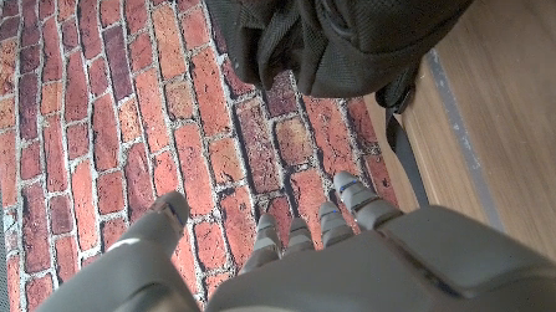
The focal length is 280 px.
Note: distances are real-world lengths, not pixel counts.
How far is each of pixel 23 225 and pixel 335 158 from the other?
70.9 cm

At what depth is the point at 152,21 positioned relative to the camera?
67.3 centimetres

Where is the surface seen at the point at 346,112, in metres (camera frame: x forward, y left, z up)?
(0.533, -0.124, 0.071)

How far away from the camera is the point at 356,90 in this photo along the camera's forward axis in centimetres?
15.9

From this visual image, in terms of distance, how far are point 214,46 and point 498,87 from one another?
542 mm

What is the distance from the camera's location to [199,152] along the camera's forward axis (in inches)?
21.83

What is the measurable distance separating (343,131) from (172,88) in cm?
37.5

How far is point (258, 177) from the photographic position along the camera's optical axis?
52.2 cm

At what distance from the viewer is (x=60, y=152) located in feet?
2.047

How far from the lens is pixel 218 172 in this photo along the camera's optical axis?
0.536 metres

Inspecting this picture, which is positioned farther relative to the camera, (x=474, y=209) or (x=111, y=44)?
(x=111, y=44)

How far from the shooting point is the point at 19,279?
543 mm

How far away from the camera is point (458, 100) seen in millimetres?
235

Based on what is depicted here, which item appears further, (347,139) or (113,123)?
(113,123)

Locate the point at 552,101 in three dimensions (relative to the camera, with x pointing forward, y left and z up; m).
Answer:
(0.154, -0.137, 0.024)

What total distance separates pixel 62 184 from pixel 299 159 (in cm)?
54.6

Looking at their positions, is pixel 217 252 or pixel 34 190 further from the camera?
pixel 34 190
